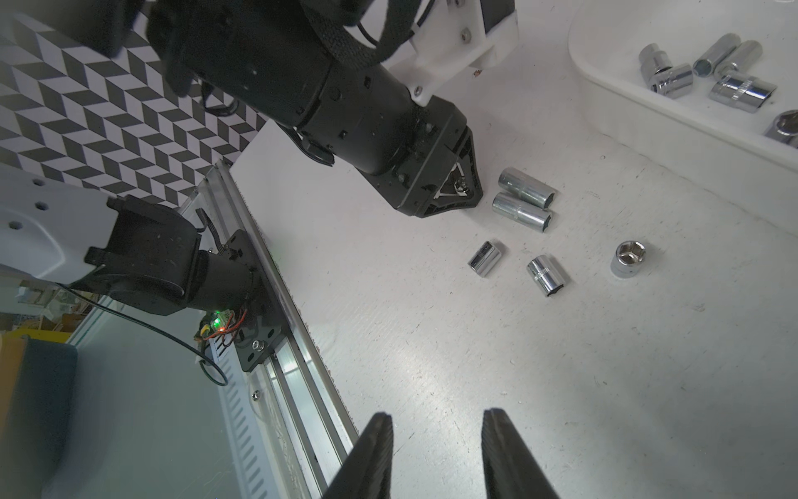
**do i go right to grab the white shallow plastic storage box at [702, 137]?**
yes

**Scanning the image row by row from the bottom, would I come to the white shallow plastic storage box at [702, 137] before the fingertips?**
No.

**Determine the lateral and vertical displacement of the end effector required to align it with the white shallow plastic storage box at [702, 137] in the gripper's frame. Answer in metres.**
Right: 0.149 metres and up: 0.075 metres.

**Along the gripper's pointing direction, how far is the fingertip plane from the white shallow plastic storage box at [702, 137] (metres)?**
Roughly 0.099 metres.

